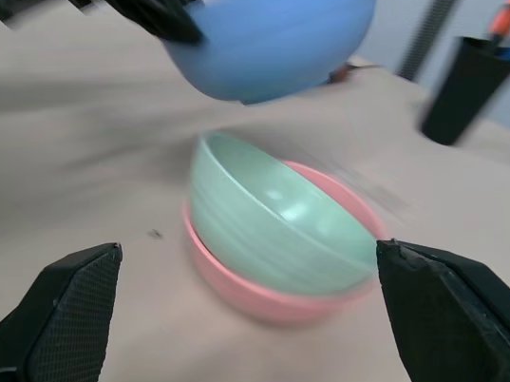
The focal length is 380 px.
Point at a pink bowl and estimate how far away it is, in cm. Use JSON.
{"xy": [255, 299], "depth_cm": 20.9}
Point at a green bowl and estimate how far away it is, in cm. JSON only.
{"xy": [270, 225], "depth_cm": 18.6}
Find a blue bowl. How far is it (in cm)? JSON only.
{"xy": [278, 38], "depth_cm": 21.7}
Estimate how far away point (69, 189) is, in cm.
30.3
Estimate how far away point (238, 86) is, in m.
0.244
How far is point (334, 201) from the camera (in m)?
0.270
